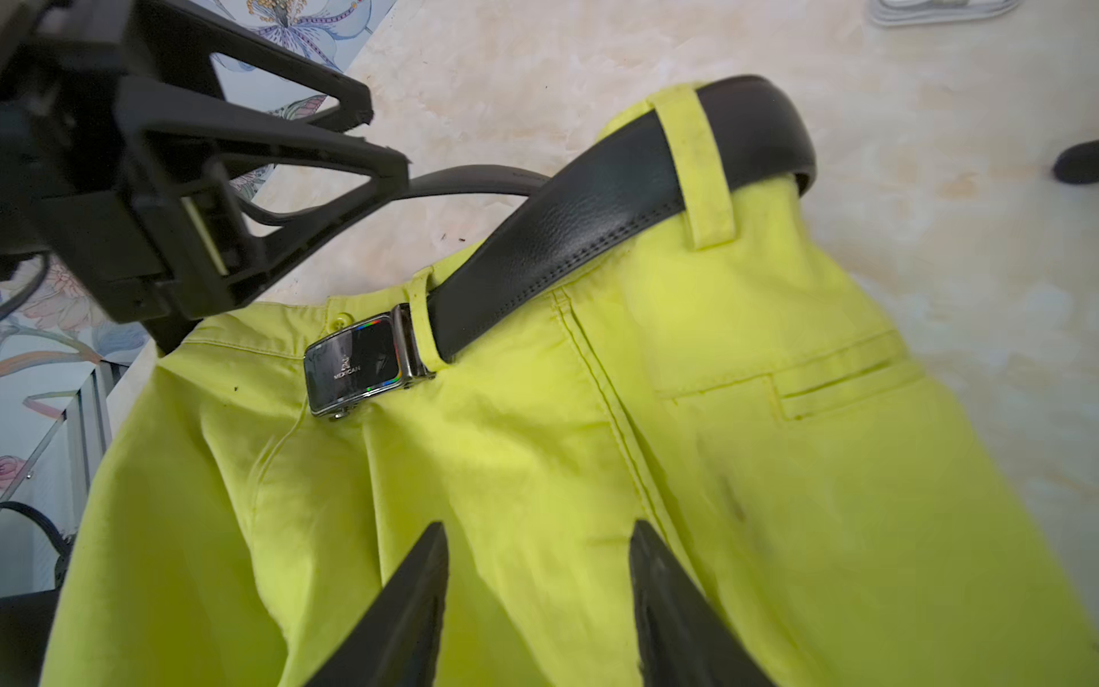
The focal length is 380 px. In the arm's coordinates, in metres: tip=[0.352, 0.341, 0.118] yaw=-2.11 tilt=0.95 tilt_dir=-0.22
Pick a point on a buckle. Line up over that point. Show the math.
Buckle: at (364, 361)
Spot straight below the gripper: (610, 535)
Offset right in the picture ≈ -0.111 m
Offset up in the picture ≈ 0.071 m
Picture right, in the arm's axes = (cos(yaw), sin(yaw)) = (cos(-2.11), sin(-2.11)) = (-0.513, -0.858)
Picture up, in the arm's axes = (-sin(yaw), cos(yaw)) = (0.858, -0.513)
Move = offset right × picture right + offset up × picture up = -0.111 × (-0.513, -0.858) + 0.071 × (0.858, -0.513) = (0.118, 0.059) m
New position = tip + move = (0.352, 0.341) + (0.118, 0.059) = (0.470, 0.400) m
Length of the move = √(0.118² + 0.059²) = 0.132 m
Already lined up (within 0.02 m)? 0.132 ≥ 0.02, so no
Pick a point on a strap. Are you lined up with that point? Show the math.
Strap: at (616, 192)
Spot straight below the gripper: (610, 535)
Offset right in the picture ≈ 0.026 m
Offset up in the picture ≈ 0.095 m
Picture right, in the arm's axes = (cos(yaw), sin(yaw)) = (cos(-2.11), sin(-2.11)) = (-0.513, -0.858)
Picture up, in the arm's axes = (-sin(yaw), cos(yaw)) = (0.858, -0.513)
Move = offset right × picture right + offset up × picture up = 0.026 × (-0.513, -0.858) + 0.095 × (0.858, -0.513) = (0.068, -0.071) m
New position = tip + move = (0.352, 0.341) + (0.068, -0.071) = (0.420, 0.270) m
Length of the move = √(0.068² + (-0.071)²) = 0.098 m
Lined up (within 0.02 m)? 0.098 ≥ 0.02, so no
